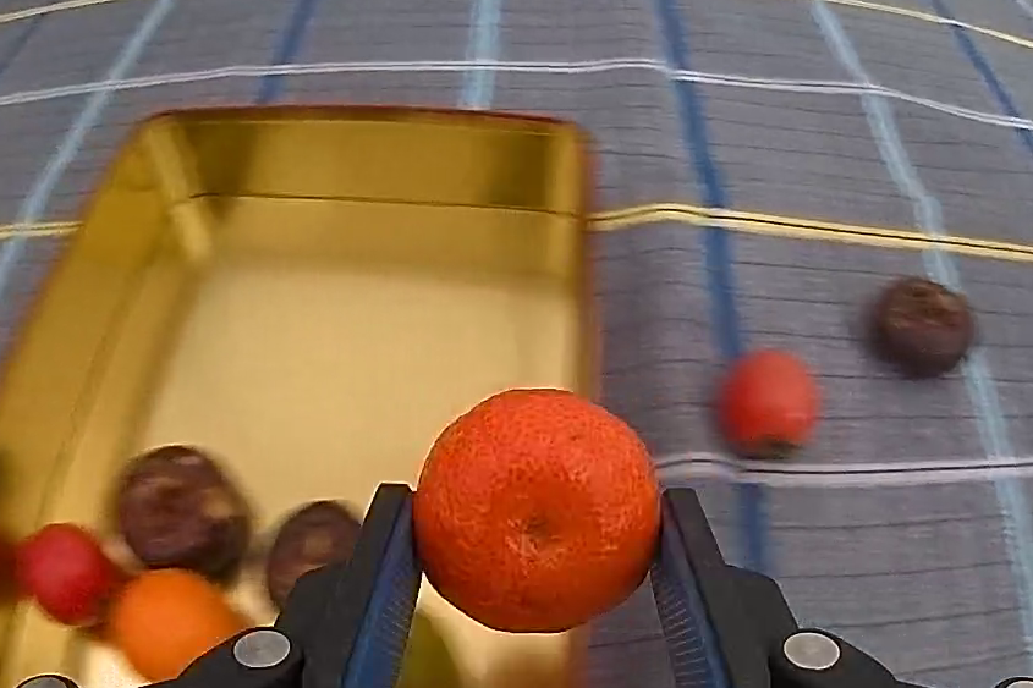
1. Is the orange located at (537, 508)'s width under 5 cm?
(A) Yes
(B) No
A
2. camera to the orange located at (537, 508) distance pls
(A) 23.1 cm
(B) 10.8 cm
B
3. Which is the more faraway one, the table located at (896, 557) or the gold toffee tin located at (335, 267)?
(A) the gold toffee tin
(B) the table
A
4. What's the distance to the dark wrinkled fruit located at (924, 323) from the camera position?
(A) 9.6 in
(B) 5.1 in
A
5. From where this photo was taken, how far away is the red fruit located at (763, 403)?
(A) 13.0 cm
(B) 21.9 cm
B
